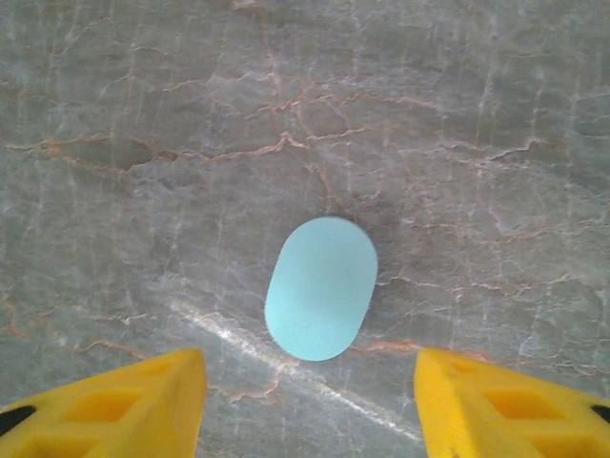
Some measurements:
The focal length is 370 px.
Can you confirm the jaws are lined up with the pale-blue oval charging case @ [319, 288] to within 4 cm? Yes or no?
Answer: yes
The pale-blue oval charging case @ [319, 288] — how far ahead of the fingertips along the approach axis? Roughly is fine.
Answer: 5 cm
